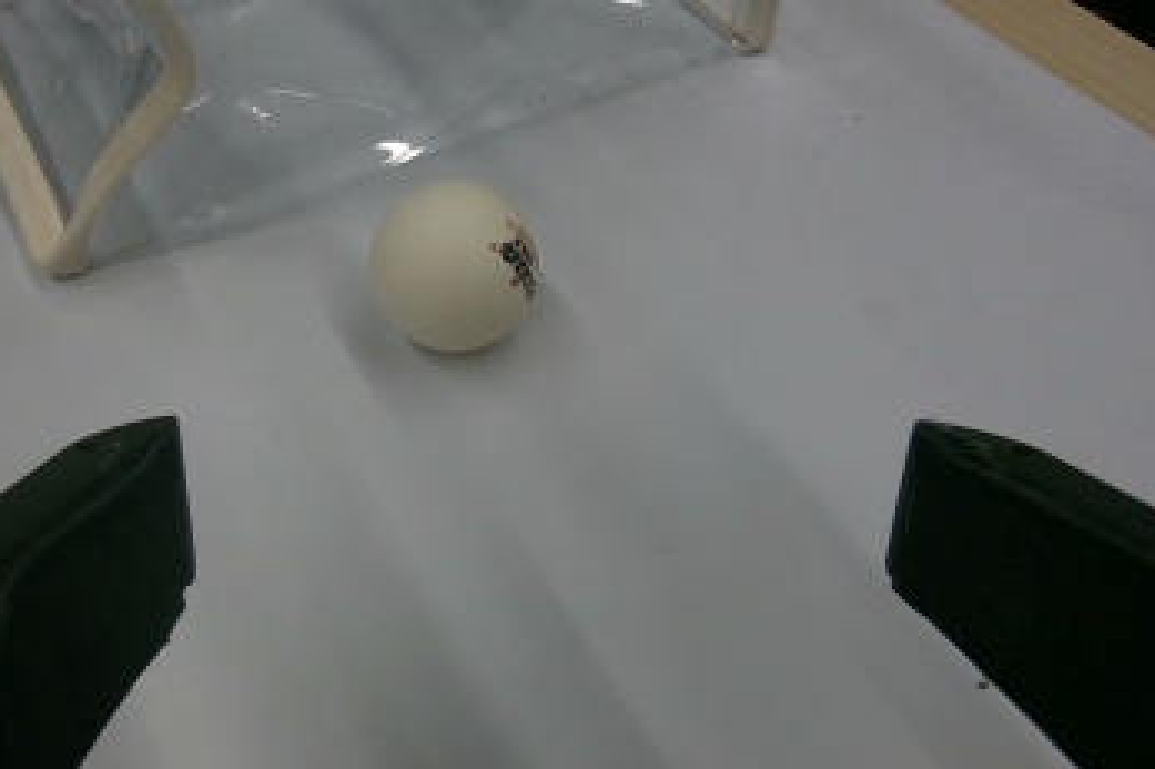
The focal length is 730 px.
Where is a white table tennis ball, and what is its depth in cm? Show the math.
Pixel: (451, 248)
Opposite edges: (424, 192), (485, 343)
Size in pixels = sqrt((485 - 424)^2 + (343 - 192)^2) = 163 px
Real size ≈ 3.7 cm
Depth = focal length * real size / size in pixels = 730 * 3.7 / 163 = 16.6 cm
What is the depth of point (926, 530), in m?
0.083
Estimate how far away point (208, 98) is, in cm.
23.1
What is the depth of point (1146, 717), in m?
0.063
